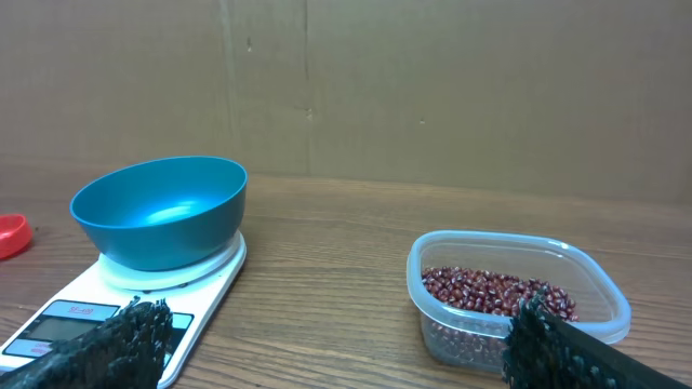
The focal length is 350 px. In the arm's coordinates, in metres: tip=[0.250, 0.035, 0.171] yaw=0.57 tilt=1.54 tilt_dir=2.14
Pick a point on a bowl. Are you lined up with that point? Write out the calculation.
Bowl: at (178, 223)
Going straight down, the gripper lands: below the picture
Offset right in the picture: about -0.142 m
Offset up in the picture: about 0.191 m
Picture right, in the arm's axes = (cos(yaw), sin(yaw)) = (cos(0.57), sin(0.57)) = (0.842, 0.540)
Picture up, in the arm's axes = (-sin(yaw), cos(yaw)) = (-0.540, 0.842)
Move = offset right * picture right + offset up * picture up = -0.142 * (0.842, 0.540) + 0.191 * (-0.540, 0.842) = (-0.223, 0.084) m
New position = tip + move = (0.250, 0.035) + (-0.223, 0.084) = (0.027, 0.119) m
Length of the move = sqrt((-0.223)^2 + 0.084^2) = 0.238 m
Lined up (within 0.02 m)? 0.238 >= 0.02, so no
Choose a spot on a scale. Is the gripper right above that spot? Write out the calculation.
Scale: at (193, 286)
Going straight down, the gripper lands: below the picture
Offset right in the picture: about -0.144 m
Offset up in the picture: about 0.194 m
Picture right, in the arm's axes = (cos(yaw), sin(yaw)) = (cos(0.57), sin(0.57)) = (0.842, 0.540)
Picture up, in the arm's axes = (-sin(yaw), cos(yaw)) = (-0.540, 0.842)
Move = offset right * picture right + offset up * picture up = -0.144 * (0.842, 0.540) + 0.194 * (-0.540, 0.842) = (-0.226, 0.086) m
New position = tip + move = (0.250, 0.035) + (-0.226, 0.086) = (0.024, 0.121) m
Length of the move = sqrt((-0.226)^2 + 0.086^2) = 0.242 m
Lined up (within 0.02 m)? 0.242 >= 0.02, so no
